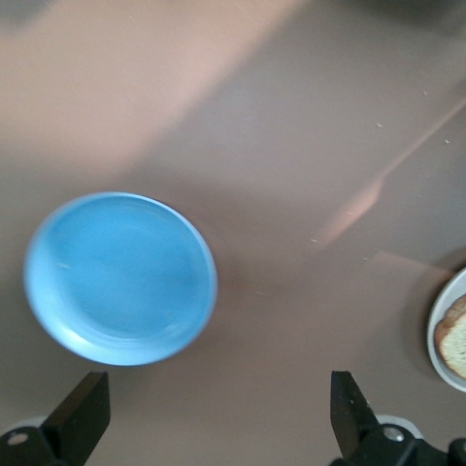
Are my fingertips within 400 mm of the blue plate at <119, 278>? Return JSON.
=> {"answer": true}
